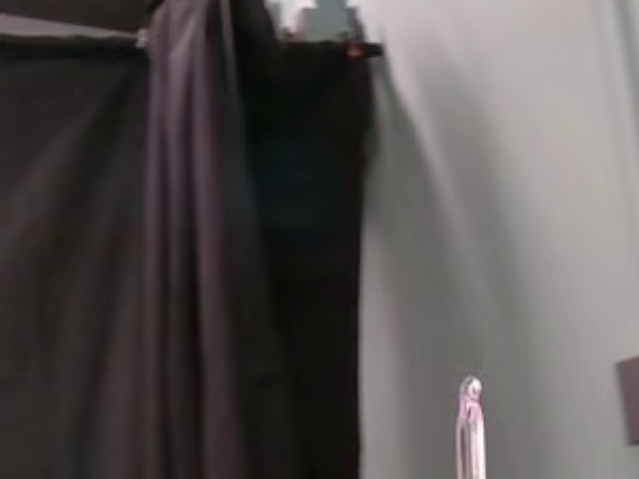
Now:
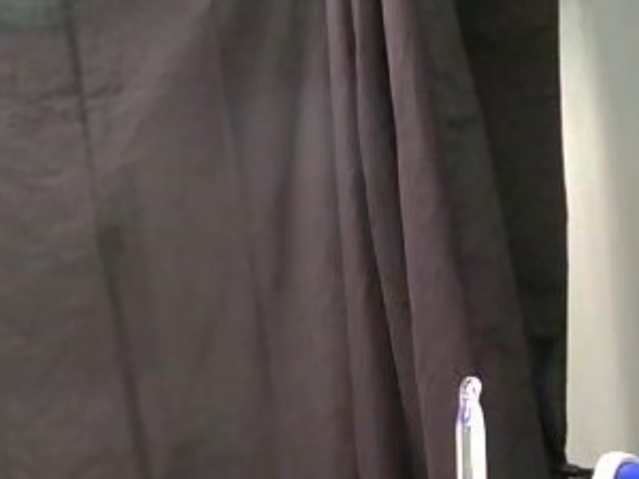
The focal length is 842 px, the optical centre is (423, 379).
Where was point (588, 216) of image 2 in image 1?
[382, 441]
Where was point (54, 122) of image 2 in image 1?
out of view
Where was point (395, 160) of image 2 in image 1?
[201, 407]
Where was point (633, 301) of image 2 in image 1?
out of view
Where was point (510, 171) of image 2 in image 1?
[310, 405]
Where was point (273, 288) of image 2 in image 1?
out of view
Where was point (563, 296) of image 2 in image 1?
out of view
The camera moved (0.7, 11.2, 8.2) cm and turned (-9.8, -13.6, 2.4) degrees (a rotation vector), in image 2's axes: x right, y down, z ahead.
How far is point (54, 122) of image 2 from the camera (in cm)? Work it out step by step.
In image 1: out of view, so can't triangulate
Depth ≈ 112.3 cm
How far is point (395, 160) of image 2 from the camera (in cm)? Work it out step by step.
In image 1: (201, 407)
Lens distortion: small
With the camera's turn undone = (201, 407) rotated by (9.8, 13.6, -2.4) degrees = (404, 268)
Parallax in y = 268 − 160 = 108 px
Pixels from centre = 268 − 379 = -111 px
Depth = (focal length × move down − pixels from centre × move ahead) / parallax = (842 × 11.2 − (-111) × 8.2) / 108 = (9430.4 − (-910.2)) / 108 = 10340.6 / 108 = 95.7 cm
